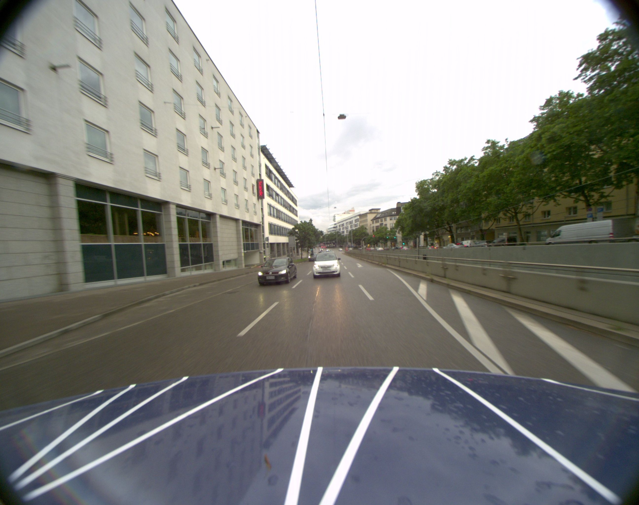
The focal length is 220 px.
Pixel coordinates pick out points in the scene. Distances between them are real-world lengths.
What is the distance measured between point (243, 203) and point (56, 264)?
20427mm

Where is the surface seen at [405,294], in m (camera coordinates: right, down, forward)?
(3.00, 1.40, 7.93)

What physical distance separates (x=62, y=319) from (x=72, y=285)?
17.5 ft

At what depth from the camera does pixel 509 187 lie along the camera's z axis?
29.8 m

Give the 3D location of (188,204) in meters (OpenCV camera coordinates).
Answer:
(-10.37, -3.96, 17.64)

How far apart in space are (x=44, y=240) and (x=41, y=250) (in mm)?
424

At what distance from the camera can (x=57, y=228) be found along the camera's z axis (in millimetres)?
9390

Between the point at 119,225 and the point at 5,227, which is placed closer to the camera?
the point at 5,227

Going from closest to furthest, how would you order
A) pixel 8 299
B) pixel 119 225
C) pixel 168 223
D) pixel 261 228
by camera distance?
pixel 8 299
pixel 119 225
pixel 168 223
pixel 261 228

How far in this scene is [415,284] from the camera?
9.82 meters

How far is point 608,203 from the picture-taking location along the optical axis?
28046mm

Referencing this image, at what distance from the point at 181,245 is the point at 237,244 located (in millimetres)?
10138

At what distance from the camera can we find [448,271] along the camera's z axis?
29.9ft

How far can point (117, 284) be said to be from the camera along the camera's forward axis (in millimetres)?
12226

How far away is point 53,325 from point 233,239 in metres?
21.8

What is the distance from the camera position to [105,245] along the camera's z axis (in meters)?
11.6

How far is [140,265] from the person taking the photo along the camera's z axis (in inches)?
538

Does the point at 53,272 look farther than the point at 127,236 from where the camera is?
No

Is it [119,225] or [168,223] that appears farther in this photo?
[168,223]

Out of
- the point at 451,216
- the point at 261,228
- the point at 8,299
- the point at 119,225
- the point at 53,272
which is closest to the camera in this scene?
the point at 8,299

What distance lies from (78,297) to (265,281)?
7.09 meters

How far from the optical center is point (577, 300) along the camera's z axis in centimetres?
430

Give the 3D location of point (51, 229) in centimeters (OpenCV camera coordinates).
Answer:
(-1119, -107, 933)
